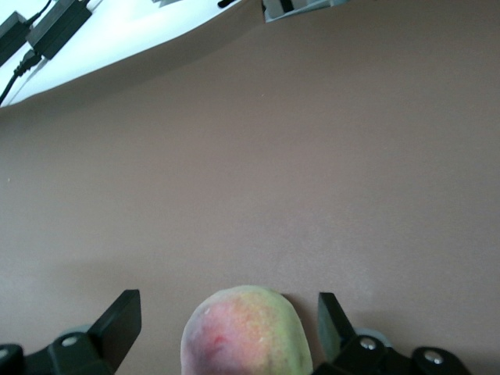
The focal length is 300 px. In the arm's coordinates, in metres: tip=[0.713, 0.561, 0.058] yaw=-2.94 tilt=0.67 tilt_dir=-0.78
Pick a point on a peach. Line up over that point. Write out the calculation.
Peach: pixel (245, 331)
Where the gripper would land: (233, 298)
Error right in the picture ≈ 0.008 m
Error up in the picture ≈ -0.017 m
Picture right, in the arm's axes = (cos(yaw), sin(yaw)) = (cos(-2.94), sin(-2.94)) = (-0.980, -0.200)
Picture up, in the arm's axes = (-sin(yaw), cos(yaw)) = (0.200, -0.980)
Move = error right · picture right + error up · picture up = 0.008 · (-0.980, -0.200) + (-0.017) · (0.200, -0.980) = (-0.011, 0.015) m
New position = tip + move = (0.713, 0.561) + (-0.011, 0.015) = (0.702, 0.576) m
Length of the move = √((-0.011)² + 0.015²) = 0.019 m
Lined up to begin with (within 0.02 m)? 0.019 < 0.02, so yes
